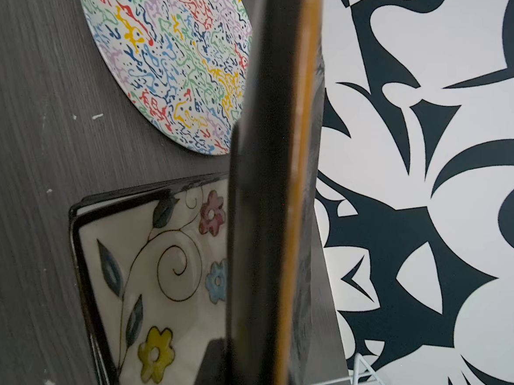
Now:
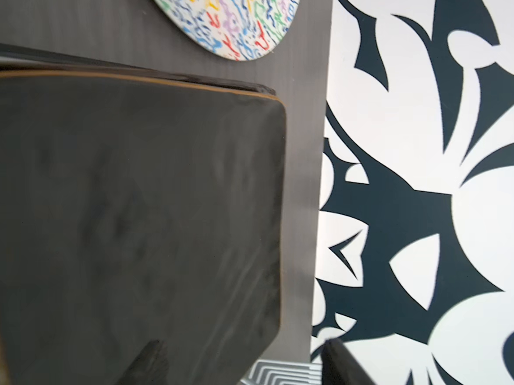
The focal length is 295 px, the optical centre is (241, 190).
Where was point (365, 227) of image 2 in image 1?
[366, 252]
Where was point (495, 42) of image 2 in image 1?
[417, 85]
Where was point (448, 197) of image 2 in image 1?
[424, 209]
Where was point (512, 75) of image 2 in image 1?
[438, 105]
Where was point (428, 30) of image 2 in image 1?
[366, 87]
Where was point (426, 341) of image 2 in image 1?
[451, 344]
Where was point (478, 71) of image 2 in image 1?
[412, 108]
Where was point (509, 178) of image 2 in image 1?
[465, 181]
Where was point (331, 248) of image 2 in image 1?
[343, 278]
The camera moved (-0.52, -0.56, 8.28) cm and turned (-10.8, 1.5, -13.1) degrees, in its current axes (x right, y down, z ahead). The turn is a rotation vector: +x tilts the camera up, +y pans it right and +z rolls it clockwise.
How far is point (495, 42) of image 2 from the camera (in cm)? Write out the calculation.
Match in image 1: (417, 85)
Lens distortion: small, but non-square pixels can throw off triangulation
Depth ≈ 35.0 cm
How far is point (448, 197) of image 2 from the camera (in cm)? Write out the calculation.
Match in image 1: (424, 209)
Lens distortion: small
With the camera's turn undone = (424, 209) rotated by (10.8, -1.5, 13.1) degrees = (410, 193)
Shift in x = 410 − 448 = -38 px
Pixels from centre = 410 − 241 = 169 px
Depth = (focal length × move right − pixels from centre × move ahead) ÷ shift = (295 × (-0.52) − 169 × 8.28) ÷ (-38) = (-153.4 − 1399.32) ÷ (-38) = -1552.72 ÷ (-38) = 40.9 cm
